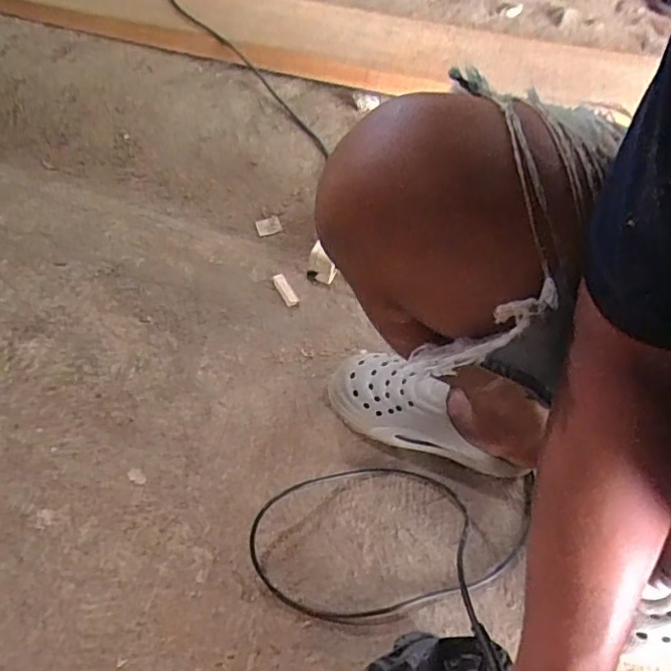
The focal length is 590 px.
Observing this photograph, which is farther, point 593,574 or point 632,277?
point 593,574

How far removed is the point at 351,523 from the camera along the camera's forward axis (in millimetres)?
710

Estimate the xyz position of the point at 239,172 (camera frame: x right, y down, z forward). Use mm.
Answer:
(-188, -315, 1132)

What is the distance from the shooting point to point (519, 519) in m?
0.733

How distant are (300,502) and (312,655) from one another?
171 mm

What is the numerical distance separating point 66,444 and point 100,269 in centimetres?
31.7

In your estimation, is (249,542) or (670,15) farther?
(670,15)

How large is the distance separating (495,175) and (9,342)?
2.415 ft

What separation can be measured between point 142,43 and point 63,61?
17.6 cm

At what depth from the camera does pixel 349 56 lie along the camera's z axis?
48.70 inches

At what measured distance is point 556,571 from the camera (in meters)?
0.391

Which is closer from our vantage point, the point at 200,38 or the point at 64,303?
the point at 64,303

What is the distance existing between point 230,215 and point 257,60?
43.4 cm

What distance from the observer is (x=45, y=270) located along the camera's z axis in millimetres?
925

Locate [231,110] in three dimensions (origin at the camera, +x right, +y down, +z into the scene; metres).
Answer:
(-0.217, -0.462, 1.208)

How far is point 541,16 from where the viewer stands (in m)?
1.509

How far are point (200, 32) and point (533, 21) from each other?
80.8cm

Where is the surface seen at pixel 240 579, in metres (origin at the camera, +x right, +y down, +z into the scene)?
(-0.110, 0.281, 0.658)

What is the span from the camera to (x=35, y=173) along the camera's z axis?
1.084m

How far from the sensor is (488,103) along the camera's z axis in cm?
38.7

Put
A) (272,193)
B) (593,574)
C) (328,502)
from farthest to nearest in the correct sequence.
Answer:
(272,193) → (328,502) → (593,574)

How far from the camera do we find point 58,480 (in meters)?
0.709

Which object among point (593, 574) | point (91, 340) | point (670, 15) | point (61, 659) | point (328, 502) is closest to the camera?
point (593, 574)
